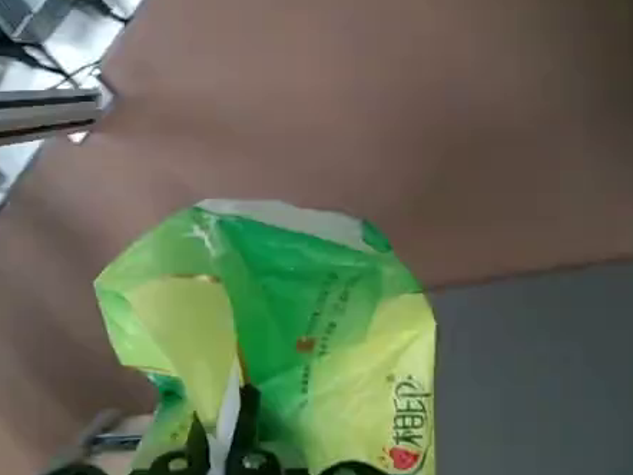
### From where this photo was taken, how far away is point (96, 146), in mm? No need to be exact. Tell me briefly.
Along the camera's viewing axis, point (96, 146) is 649 mm out.

### Does point (72, 421) lie beyond 1900 mm of the camera? Reply YES or NO.
NO

### Tell me the distance between the camera and point (133, 399). Measure in mm. No need to be exact. Tell me briefly.
The camera sees point (133, 399) at a depth of 741 mm.

### From the camera, how far is point (511, 95), in mm? No need to be exact. Tell me briefly.
Point (511, 95) lies at roughly 533 mm from the camera.

### What distance is point (384, 50) from the camera at, in mm? No need to be exact. Tell me briefly.
Point (384, 50) lies at roughly 546 mm from the camera.

### Estimate depth: point (519, 87). Measure in mm. No need to be exact. Use a full sentence.
From where the picture was taken, point (519, 87) is about 530 mm away.

### How much is the distance from point (519, 87) to point (25, 338), in mm? No need to be exact. Use a full sentence.
A straight line from point (519, 87) to point (25, 338) would be 707 mm long.

